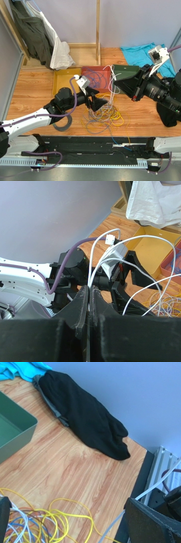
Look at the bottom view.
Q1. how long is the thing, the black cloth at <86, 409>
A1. about 333 mm

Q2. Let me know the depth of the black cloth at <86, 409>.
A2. about 561 mm

